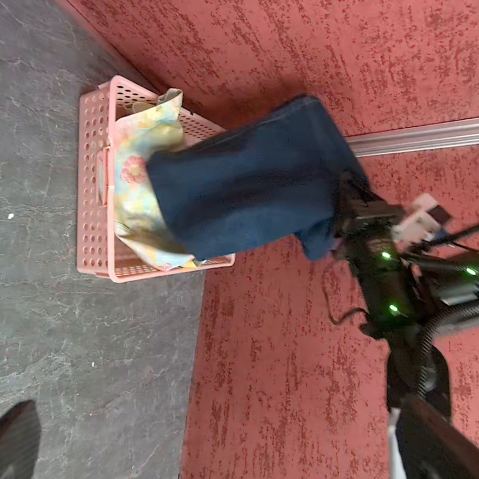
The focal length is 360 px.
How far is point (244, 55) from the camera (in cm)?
58.2
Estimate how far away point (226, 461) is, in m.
0.726
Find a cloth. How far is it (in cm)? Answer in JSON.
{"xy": [248, 187], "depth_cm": 43.8}
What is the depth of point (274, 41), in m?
0.548
